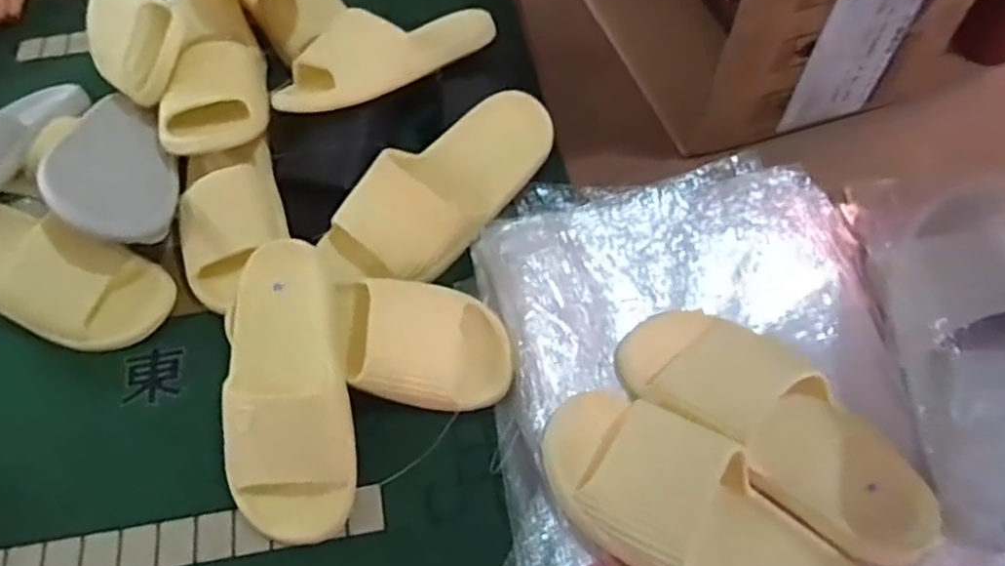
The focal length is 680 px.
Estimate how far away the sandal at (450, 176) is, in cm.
66.4
